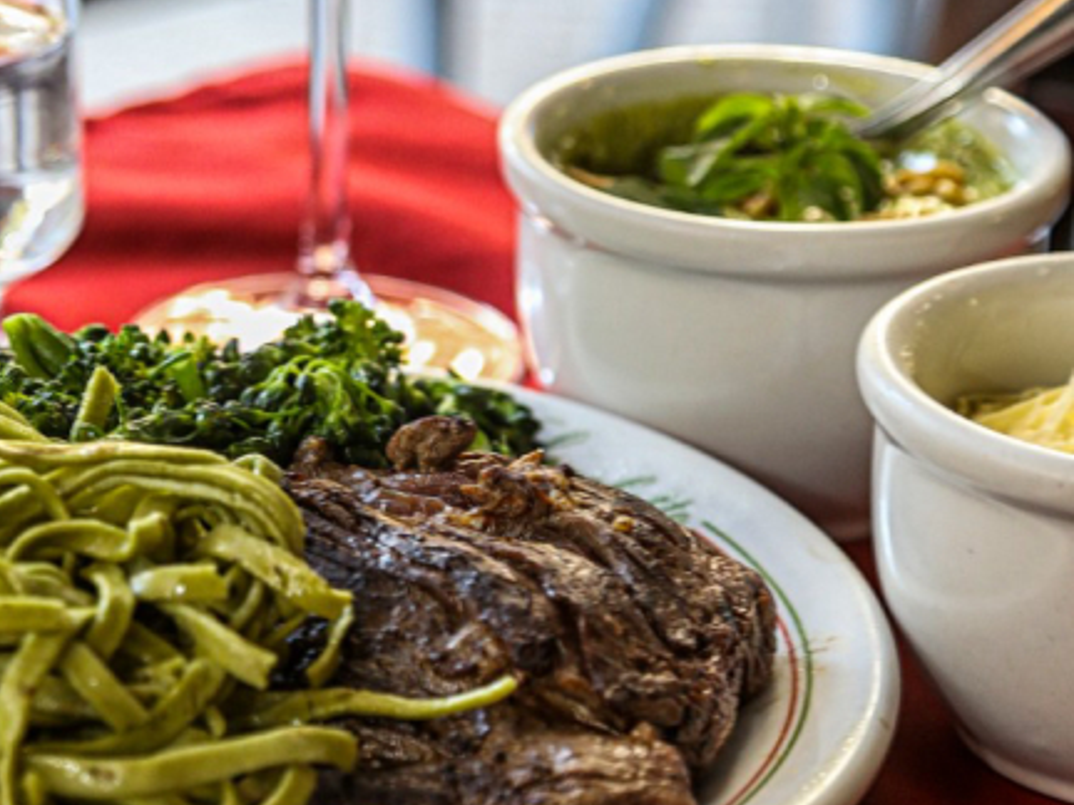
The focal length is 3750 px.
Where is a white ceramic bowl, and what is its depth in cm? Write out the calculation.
Pixel: (739, 281)
Endpoints: (520, 277), (1042, 247)
Size in pixels = √((1042 - 520)² + (277 - 247)²) = 523 px
Actual size ≈ 11.1 cm
Depth = focal length · actual size / size in pixels = 3750 · 11.1 / 523 = 79.6 cm
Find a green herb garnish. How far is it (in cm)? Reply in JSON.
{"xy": [232, 386], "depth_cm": 77.0}
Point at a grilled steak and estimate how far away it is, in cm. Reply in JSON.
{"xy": [540, 619], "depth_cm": 65.4}
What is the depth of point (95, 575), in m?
0.653
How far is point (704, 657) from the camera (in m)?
0.673
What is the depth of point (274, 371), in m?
0.771
